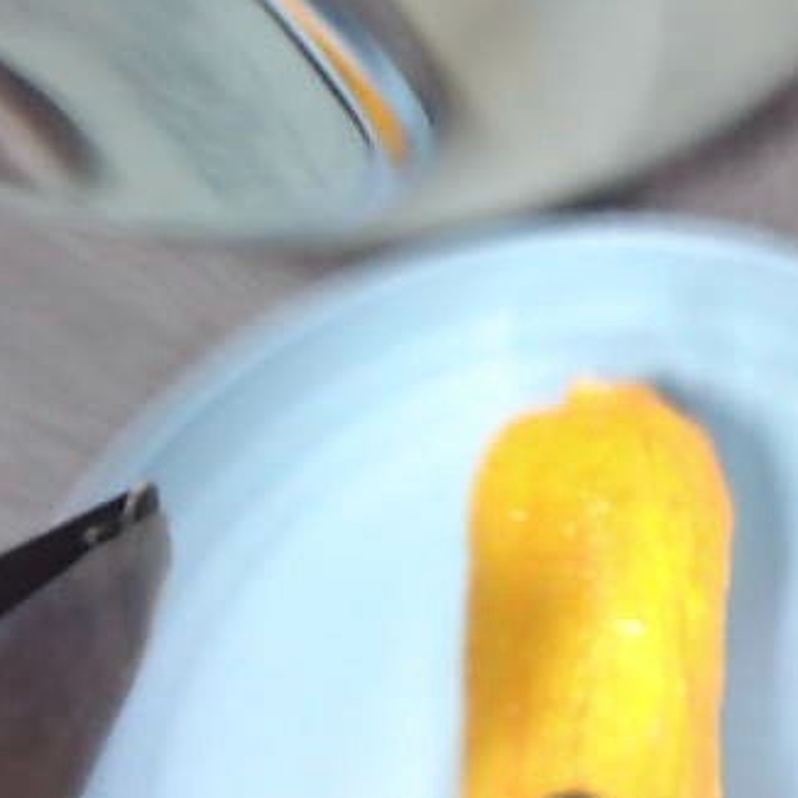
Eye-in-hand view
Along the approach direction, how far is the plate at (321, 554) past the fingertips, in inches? 2.2 in
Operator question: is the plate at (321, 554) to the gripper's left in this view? Yes
